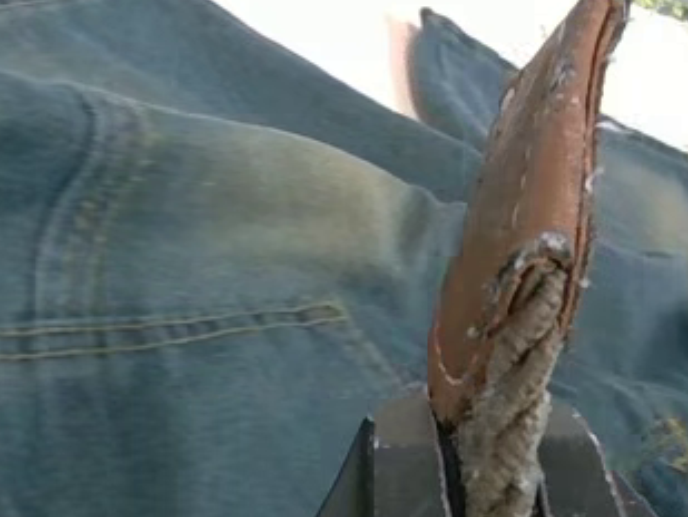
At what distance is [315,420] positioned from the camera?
0.205m

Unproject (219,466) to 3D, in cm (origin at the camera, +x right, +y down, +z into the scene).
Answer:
(-2.6, 4.4, 18.4)

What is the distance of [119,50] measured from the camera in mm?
299

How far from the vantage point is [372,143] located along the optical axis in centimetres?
32.2

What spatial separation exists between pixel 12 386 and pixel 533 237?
0.134 metres

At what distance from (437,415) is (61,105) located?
157 mm

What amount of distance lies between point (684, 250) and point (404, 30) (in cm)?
17.2

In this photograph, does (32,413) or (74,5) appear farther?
(74,5)

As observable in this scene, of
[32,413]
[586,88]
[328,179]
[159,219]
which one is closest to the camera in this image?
[586,88]

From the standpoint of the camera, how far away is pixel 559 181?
7.2cm

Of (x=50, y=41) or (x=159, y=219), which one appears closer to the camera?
(x=159, y=219)

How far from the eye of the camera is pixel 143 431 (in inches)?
7.16

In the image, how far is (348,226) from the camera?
0.876 feet

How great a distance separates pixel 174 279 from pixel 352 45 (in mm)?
217

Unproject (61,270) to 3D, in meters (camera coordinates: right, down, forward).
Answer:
(-0.063, 0.003, 0.201)

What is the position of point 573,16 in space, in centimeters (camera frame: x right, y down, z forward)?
(2.1, -2.2, 8.3)

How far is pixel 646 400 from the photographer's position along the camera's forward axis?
11.02 inches

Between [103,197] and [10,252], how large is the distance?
0.031 meters

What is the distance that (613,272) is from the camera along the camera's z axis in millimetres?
330

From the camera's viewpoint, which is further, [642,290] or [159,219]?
[642,290]

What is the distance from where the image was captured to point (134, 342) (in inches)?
7.76

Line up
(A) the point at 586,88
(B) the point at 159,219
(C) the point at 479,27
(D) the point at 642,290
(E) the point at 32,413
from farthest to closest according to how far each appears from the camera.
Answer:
(C) the point at 479,27 > (D) the point at 642,290 > (B) the point at 159,219 > (E) the point at 32,413 > (A) the point at 586,88

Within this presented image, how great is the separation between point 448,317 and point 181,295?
0.464 ft
